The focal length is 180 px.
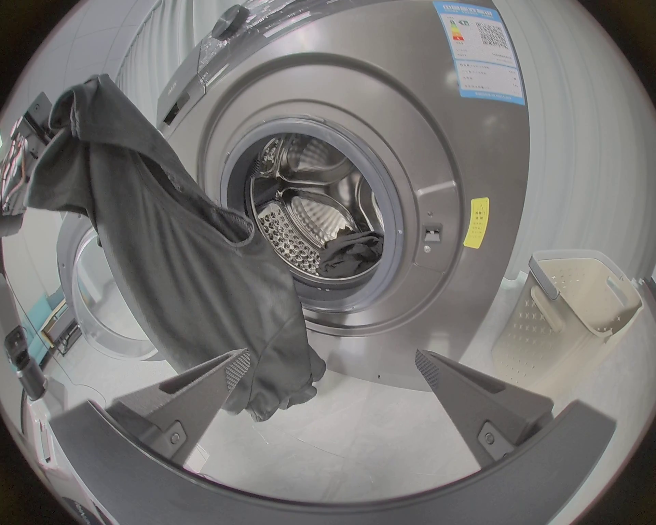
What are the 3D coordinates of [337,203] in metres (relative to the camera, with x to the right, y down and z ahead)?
(0.026, -0.175, 0.516)

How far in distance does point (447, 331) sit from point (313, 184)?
0.50 m

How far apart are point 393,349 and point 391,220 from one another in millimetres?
258

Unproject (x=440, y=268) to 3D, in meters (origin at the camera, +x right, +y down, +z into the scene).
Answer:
(0.136, 0.008, 0.195)

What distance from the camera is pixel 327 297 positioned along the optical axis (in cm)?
34.1

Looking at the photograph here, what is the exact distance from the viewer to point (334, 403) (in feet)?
1.38

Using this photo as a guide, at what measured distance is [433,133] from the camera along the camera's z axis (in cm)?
12.6

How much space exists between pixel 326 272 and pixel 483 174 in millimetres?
359

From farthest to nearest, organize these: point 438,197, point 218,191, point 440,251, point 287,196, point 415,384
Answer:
point 287,196, point 415,384, point 218,191, point 440,251, point 438,197

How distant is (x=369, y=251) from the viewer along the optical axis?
39.5 centimetres

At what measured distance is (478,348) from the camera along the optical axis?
0.756ft

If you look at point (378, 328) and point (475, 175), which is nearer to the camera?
point (475, 175)

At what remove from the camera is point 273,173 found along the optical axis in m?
0.54

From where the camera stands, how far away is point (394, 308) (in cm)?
26.1

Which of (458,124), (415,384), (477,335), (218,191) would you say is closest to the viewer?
(458,124)

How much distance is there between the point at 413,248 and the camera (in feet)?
0.66

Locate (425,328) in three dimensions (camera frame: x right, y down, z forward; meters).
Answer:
(0.155, 0.107, 0.254)

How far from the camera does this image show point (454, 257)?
0.587ft

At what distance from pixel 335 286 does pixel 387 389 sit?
0.35m

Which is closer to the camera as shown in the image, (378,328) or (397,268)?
(397,268)

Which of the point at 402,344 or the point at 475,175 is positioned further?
the point at 402,344

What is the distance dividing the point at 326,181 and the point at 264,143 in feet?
0.97

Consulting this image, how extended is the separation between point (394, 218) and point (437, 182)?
0.06m
